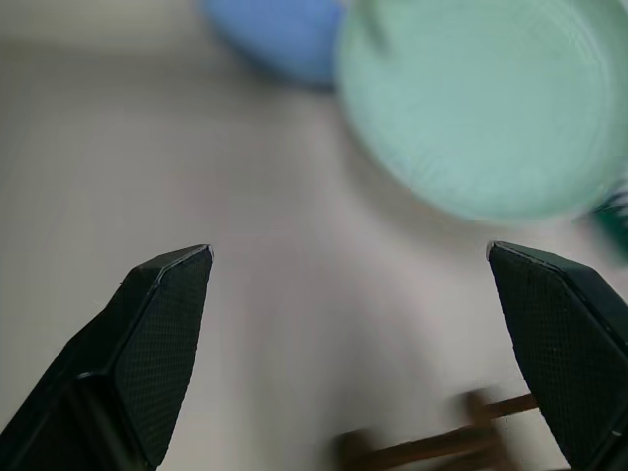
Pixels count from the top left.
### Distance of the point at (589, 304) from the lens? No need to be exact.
7 centimetres.

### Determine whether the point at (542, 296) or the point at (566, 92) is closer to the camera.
The point at (542, 296).

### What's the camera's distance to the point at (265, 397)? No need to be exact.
19 centimetres.

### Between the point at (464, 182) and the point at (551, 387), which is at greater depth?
The point at (464, 182).

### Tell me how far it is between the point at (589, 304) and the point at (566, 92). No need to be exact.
25 centimetres.

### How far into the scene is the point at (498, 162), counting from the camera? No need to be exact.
26 centimetres.

